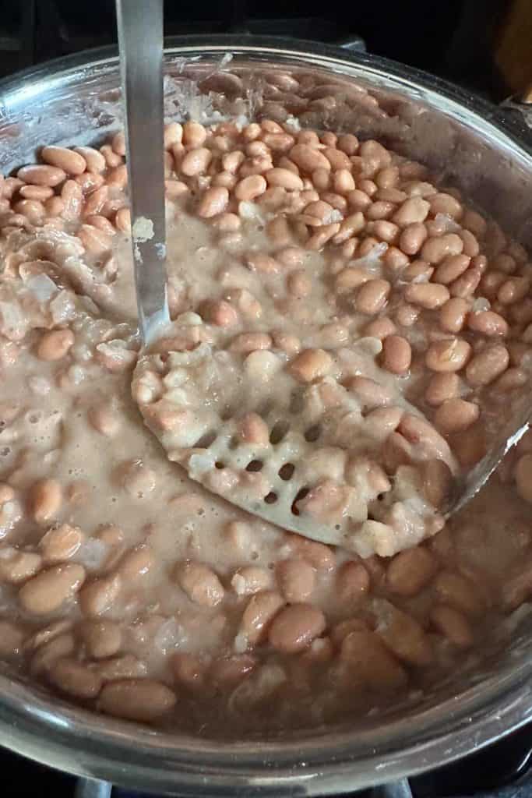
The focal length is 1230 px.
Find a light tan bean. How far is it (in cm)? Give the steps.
Pixel: (136, 702)
Opposite edges: (98, 702), (174, 702)
Span in the image = 174 − 98 = 76 px
Real span ≈ 1.6 cm
Depth = focal length × real span / span in the image = 1230 × 1.6 / 76 = 25.9 cm
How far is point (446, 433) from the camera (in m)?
0.31
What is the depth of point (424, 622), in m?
0.28
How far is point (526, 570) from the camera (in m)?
0.28
